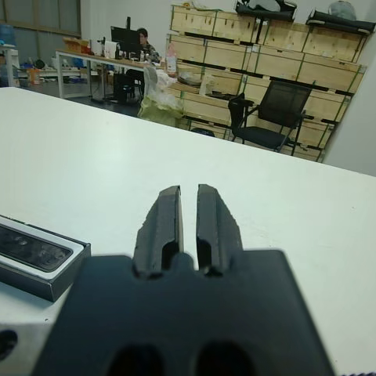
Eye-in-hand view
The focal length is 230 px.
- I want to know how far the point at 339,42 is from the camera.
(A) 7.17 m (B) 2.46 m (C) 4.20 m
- B
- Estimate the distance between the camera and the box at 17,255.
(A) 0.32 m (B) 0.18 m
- B
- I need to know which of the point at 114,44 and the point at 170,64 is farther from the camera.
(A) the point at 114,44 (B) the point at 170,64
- A
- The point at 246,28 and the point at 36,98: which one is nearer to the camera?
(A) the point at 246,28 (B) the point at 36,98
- B
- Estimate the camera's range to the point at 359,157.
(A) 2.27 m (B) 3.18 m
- A
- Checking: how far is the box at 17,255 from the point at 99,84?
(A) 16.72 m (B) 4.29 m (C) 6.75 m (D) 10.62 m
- B
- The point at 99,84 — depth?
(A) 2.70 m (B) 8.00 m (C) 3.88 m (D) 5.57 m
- C
